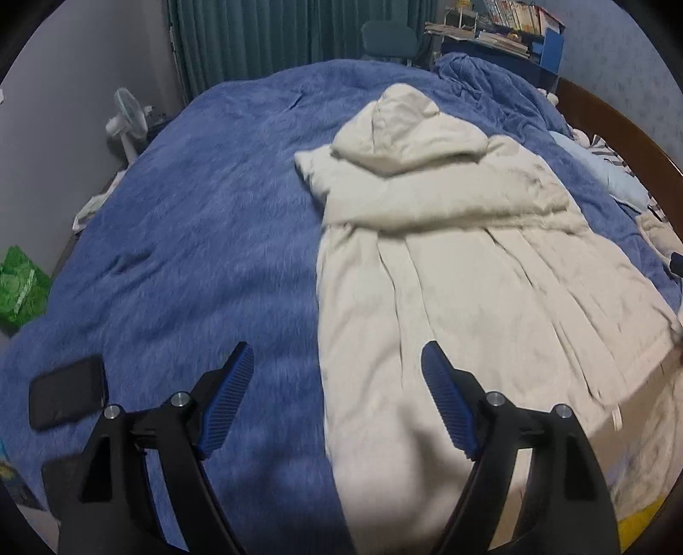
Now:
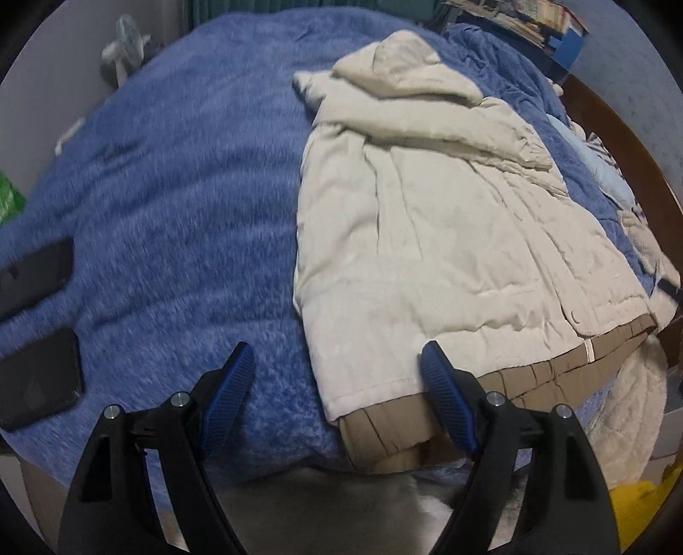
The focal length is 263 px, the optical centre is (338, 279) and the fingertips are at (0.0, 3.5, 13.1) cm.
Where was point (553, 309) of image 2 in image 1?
[579, 394]
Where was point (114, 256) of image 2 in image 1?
[147, 388]
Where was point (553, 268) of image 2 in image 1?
[580, 344]
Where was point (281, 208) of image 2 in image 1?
[302, 342]
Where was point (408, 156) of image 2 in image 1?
[425, 246]
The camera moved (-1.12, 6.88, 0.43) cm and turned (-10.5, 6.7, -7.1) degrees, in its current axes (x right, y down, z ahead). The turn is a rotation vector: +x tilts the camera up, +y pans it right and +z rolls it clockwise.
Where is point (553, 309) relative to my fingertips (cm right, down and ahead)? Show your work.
Same point in image 1: (579, 394)
Lens distortion: too large to triangulate
Depth ≈ 17.7 cm
Right of the camera ≈ 19.3 cm
Down from the camera ≈ 2.7 cm
From the fingertips = (right, down, depth) − fingertips = (19.3, 2.7, 17.7) − (0.0, 3.5, 13.1) = (19.3, -0.8, 4.6) cm
Between the fingers? no
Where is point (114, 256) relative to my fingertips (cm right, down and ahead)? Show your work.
Same point in image 1: (147, 388)
Lens distortion: too large to triangulate
Depth ≈ 17.7 cm
Right of the camera ≈ -20.9 cm
Down from the camera ≈ -2.1 cm
From the fingertips = (right, down, depth) − fingertips = (-20.9, -2.1, 17.7) − (0.0, 3.5, 13.1) = (-20.9, -5.6, 4.6) cm
Between the fingers? no
